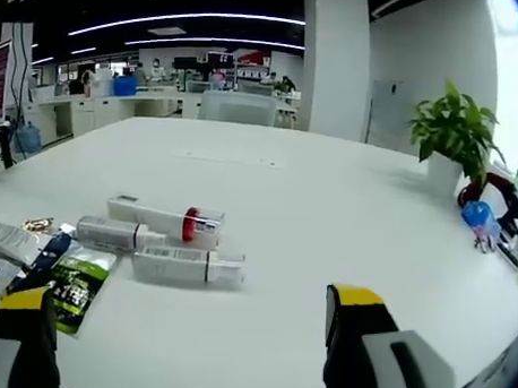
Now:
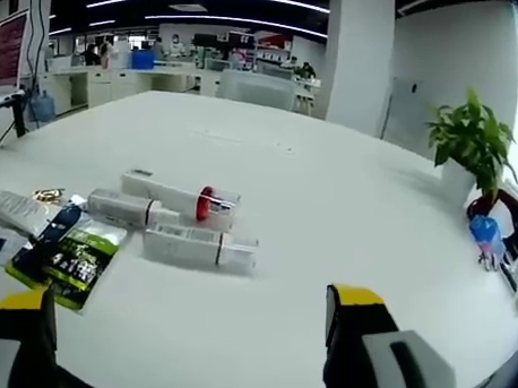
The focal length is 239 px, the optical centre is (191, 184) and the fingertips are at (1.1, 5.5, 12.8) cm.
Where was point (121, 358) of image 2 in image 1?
[118, 377]
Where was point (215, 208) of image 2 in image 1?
[200, 228]
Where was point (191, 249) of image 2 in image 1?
[179, 269]
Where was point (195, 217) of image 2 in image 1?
[181, 238]
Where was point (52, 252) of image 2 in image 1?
[45, 280]
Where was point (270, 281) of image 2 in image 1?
[260, 293]
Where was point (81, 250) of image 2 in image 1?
[73, 276]
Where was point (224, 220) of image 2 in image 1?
[210, 239]
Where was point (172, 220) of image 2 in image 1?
[158, 242]
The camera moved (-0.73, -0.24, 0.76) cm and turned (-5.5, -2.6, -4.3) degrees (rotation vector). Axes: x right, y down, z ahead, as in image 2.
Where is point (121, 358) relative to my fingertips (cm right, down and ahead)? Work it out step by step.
Same point in image 1: (118, 377)
Lens distortion: too large to triangulate
Estimated depth ≈ 14.6 cm
Right of the camera ≈ -5.5 cm
Down from the camera ≈ 13.8 cm
Offset = (right, down, depth) - fingertips = (-5.5, 13.8, 14.6) - (1.1, 5.5, 12.8) = (-6.6, 8.3, 1.8) cm
Would closing now pinch that exact spot? no
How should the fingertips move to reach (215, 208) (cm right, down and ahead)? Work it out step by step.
Same point in image 1: (200, 228)
Lens distortion: small
With the camera's turn undone = (200, 228) rotated by (5.5, 2.6, 4.3) degrees = (208, 206)
Disparity in x = 208 - 215 = -7 px, too small to triangulate
Estimated depth ≈ 29.1 cm
Right of the camera = (x - centre x) * depth / focal length = (215 - 191) * 29.1 / 239 = 2.9 cm
Down from the camera = (y - centre y) * depth / focal length = (208 - 184) * 29.1 / 239 = 2.9 cm
Offset = (right, down, depth) - fingertips = (2.9, 2.9, 29.1) - (1.1, 5.5, 12.8) = (1.8, -2.6, 16.3) cm
Would closing now pinch that exact spot? no
